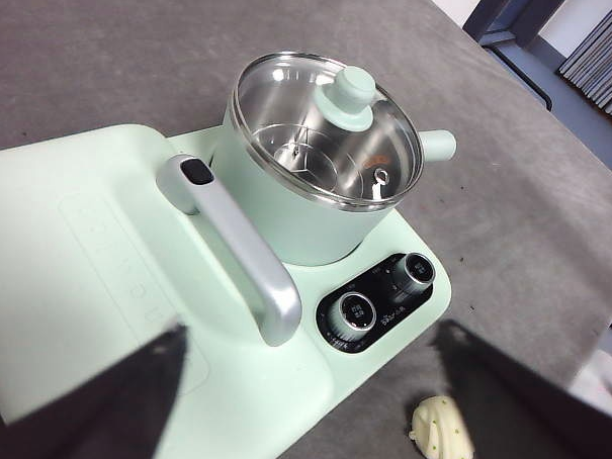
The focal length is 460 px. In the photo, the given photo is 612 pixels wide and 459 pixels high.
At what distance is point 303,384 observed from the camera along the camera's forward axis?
0.284 metres

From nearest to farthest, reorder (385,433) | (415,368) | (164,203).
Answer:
(164,203) < (385,433) < (415,368)

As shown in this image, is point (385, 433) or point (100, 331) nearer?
point (100, 331)

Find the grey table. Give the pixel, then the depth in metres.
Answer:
(105, 54), 0.509 metres

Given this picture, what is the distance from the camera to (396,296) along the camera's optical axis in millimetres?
393

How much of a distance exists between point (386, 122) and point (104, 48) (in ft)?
1.099

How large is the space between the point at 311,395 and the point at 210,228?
5.03 inches

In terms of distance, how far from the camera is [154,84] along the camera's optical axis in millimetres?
509

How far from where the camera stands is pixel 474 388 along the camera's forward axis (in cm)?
9.8

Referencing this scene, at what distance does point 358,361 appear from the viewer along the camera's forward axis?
343 millimetres

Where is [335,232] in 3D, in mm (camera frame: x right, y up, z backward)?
(22, -2, -341)

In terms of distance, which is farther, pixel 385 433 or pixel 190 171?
pixel 385 433

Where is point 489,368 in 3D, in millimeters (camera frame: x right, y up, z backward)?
(36, -28, -91)

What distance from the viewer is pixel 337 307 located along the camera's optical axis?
0.345 metres

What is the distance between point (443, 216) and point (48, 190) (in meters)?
0.432

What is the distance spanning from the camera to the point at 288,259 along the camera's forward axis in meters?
0.367

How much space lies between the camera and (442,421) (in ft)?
1.227

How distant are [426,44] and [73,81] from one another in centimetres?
60.7
